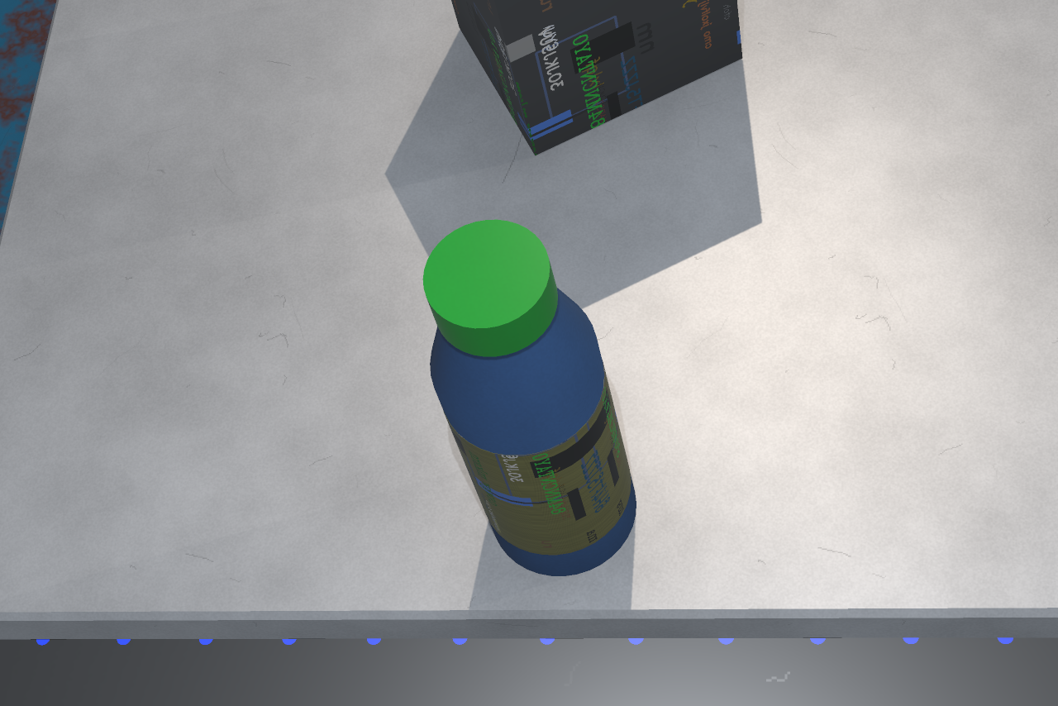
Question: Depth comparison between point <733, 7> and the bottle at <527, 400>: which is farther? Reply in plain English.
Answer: Point <733, 7>, I'd say.

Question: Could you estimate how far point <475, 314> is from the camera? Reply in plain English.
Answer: The camera is 43 cm from point <475, 314>.

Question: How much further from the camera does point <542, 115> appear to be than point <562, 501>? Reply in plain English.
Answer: About 10 cm further away.

